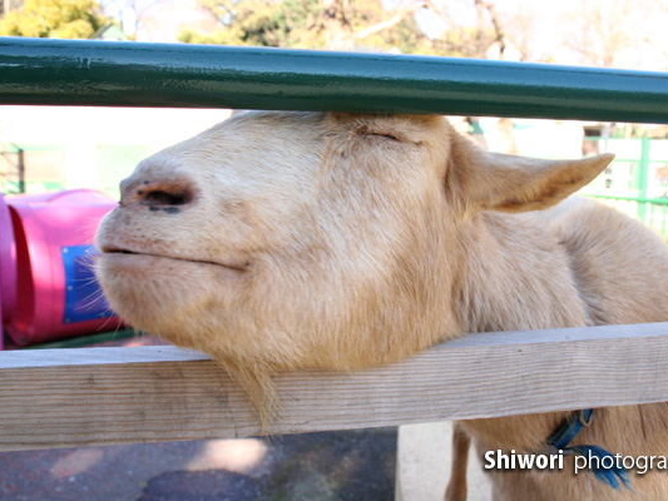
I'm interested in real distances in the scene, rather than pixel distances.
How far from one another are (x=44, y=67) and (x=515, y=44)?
28.7 m

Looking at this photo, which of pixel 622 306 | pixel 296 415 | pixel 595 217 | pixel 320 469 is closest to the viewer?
pixel 296 415

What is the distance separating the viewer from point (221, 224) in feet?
4.04

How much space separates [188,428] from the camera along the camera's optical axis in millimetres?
1334

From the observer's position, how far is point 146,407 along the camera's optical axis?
1.30 metres

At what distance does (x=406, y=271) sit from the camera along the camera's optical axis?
60.6 inches

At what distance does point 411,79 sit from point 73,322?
20.7 ft

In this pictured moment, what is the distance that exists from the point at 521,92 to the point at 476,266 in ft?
2.54

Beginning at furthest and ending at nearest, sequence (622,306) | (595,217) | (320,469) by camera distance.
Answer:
(320,469)
(595,217)
(622,306)

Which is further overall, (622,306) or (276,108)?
(622,306)

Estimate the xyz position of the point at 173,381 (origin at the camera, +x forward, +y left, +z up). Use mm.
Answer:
(1333, 356, -291)

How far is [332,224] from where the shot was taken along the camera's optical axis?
4.58 ft

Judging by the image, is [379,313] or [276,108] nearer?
[276,108]

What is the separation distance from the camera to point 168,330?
48.4 inches

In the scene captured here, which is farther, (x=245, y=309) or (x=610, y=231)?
(x=610, y=231)

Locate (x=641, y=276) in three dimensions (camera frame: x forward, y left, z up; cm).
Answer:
(245, -128, -11)

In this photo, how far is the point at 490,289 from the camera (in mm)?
1924

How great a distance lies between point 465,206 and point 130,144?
18293 millimetres

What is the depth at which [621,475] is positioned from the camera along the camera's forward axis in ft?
6.39

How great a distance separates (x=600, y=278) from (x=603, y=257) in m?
0.14

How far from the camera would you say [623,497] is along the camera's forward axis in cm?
218

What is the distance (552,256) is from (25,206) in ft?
21.0

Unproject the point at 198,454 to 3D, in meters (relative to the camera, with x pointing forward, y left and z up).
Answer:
(5.31, 1.20, -1.80)
